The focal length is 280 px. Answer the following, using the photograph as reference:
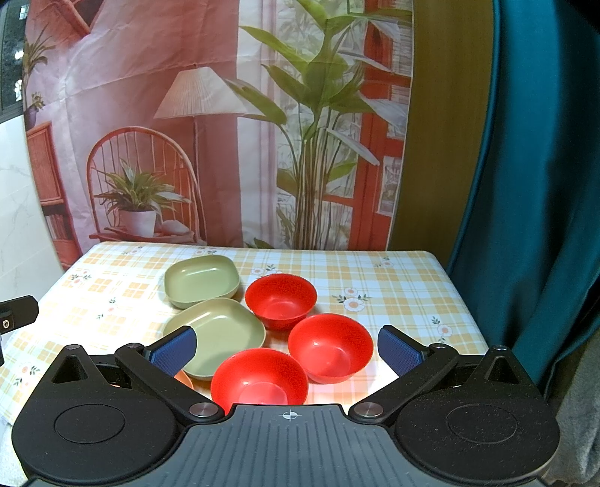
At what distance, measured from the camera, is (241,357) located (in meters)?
0.359

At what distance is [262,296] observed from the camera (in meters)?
0.500

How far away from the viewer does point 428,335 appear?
1.455ft

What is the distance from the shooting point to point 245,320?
46.5 cm

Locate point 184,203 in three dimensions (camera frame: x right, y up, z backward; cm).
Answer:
(-29.1, 16.4, -74.2)

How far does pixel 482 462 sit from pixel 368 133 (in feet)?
2.180

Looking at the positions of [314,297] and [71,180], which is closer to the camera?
[314,297]

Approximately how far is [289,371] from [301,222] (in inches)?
17.98

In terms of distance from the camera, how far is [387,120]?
0.560 meters

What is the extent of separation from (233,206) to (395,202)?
0.427m

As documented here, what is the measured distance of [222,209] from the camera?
74.4 cm

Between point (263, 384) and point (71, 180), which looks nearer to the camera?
point (263, 384)

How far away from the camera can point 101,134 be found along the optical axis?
62.7 cm

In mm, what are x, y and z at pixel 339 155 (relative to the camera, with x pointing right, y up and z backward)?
(123, 252, -623)

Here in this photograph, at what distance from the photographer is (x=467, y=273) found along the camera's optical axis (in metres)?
0.545

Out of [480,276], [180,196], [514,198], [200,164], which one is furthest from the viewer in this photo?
[180,196]

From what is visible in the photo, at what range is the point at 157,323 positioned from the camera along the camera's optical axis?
0.469 m

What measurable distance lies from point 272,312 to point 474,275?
1.414ft

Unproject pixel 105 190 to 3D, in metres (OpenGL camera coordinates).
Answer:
(-0.577, 0.228, -0.733)

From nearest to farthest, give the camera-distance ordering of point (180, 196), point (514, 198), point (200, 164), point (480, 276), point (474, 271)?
point (514, 198), point (480, 276), point (474, 271), point (200, 164), point (180, 196)

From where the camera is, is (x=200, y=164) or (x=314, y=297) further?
(x=200, y=164)

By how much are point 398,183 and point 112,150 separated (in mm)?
801

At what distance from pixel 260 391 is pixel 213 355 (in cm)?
10.4
